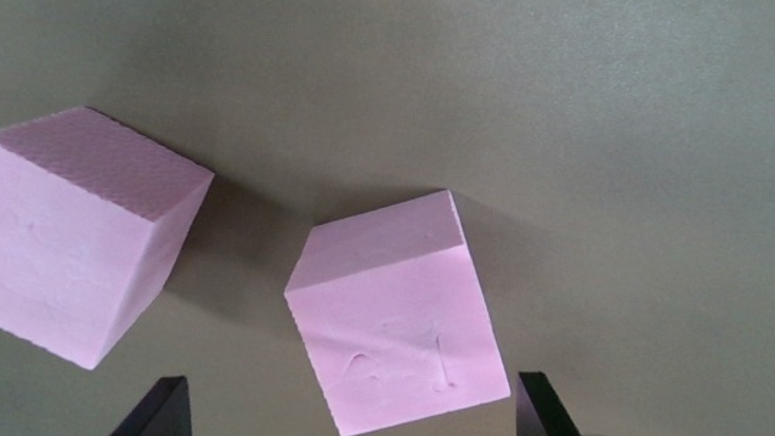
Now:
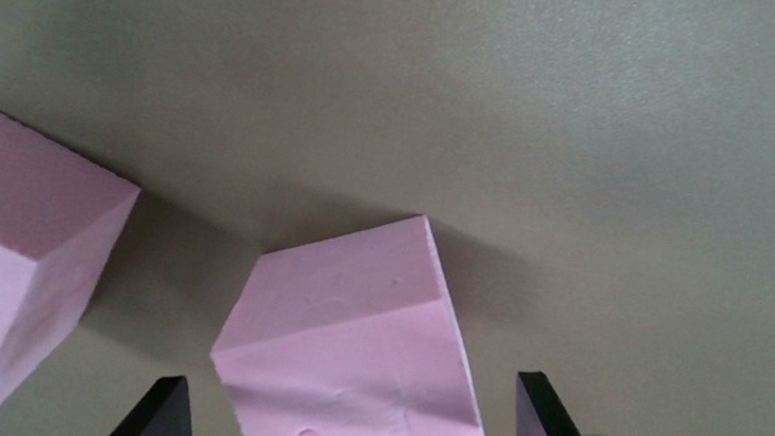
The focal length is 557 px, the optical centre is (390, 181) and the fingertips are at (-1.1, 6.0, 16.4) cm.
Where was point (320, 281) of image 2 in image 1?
[365, 240]
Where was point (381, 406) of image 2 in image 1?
[418, 334]
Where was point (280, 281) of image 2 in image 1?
[332, 243]
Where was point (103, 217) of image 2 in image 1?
[191, 194]
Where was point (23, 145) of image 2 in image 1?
[124, 139]
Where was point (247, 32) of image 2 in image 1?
[299, 43]
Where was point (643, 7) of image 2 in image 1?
[624, 11]
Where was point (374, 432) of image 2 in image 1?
[413, 355]
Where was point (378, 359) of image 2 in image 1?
[414, 294]
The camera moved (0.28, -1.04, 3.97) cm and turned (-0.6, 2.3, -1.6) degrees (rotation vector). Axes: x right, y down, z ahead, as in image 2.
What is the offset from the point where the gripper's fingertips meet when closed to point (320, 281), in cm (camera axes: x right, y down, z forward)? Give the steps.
Same point in image 1: (365, 240)
Lens distortion: small
With the camera's turn undone = (365, 240) rotated by (0.6, -2.3, 1.6) degrees = (341, 233)
Shift in y = 233 - 281 = -48 px
Pixels from centre = 233 - 181 = 52 px
Depth = (focal length × move down - pixels from centre × move ahead) / shift = (557 × (-1.04) - 52 × 3.97) / (-48) = (-579.28 - 206.44) / (-48) = -785.72 / (-48) = 16.4 cm
Right of the camera = (x - centre x) × depth / focal length = (320 - 390) × 16.4 / 557 = -2.1 cm
Down from the camera = (y - centre y) × depth / focal length = (281 - 181) × 16.4 / 557 = 2.9 cm
Offset = (right, down, depth) - fingertips = (-2.1, 2.9, 16.4) - (-1.1, 6.0, 16.4) = (-1.0, -3.1, 0.0) cm
Would closing now pinch that exact spot? no
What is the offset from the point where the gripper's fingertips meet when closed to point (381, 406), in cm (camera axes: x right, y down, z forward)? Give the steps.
Same point in image 1: (418, 334)
Lens distortion: small
With the camera's turn undone = (418, 334) rotated by (0.6, -2.3, 1.6) degrees = (391, 328)
Shift in y = 328 - 406 = -78 px
Pixels from centre = 328 - 181 = 147 px
Depth = (focal length × move down - pixels from centre × move ahead) / shift = (557 × (-1.04) - 147 × 3.97) / (-78) = (-579.28 - 583.59) / (-78) = -1162.87 / (-78) = 14.9 cm
Right of the camera = (x - centre x) × depth / focal length = (381 - 390) × 14.9 / 557 = -0.2 cm
Down from the camera = (y - centre y) × depth / focal length = (406 - 181) × 14.9 / 557 = 6.0 cm
Offset = (right, down, depth) - fingertips = (-0.2, 6.0, 14.9) - (-1.1, 6.0, 16.4) = (0.9, 0.0, -1.5) cm
Would closing now pinch that exact spot? yes
